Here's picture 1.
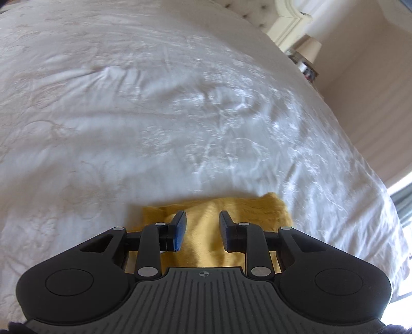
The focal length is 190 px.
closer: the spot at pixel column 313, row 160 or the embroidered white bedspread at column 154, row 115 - the embroidered white bedspread at column 154, row 115
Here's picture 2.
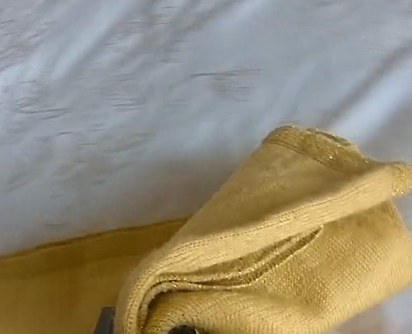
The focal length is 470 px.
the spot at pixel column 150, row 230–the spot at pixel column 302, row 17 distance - 0.191 m
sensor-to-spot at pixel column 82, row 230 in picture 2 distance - 0.335 m
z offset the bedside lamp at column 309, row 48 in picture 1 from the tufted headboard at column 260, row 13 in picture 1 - 0.242 m
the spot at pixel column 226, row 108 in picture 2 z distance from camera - 0.328 m
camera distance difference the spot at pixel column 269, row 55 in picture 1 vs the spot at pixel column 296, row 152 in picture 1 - 0.446 m
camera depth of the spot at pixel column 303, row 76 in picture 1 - 1.026 m
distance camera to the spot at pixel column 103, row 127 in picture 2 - 0.383 m
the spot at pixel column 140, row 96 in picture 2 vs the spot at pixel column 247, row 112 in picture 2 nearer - the spot at pixel column 247, row 112 in picture 2
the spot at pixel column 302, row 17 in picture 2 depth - 0.338 m
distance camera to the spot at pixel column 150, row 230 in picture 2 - 0.305 m
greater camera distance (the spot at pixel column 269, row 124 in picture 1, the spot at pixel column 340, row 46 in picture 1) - the spot at pixel column 340, row 46 in picture 1
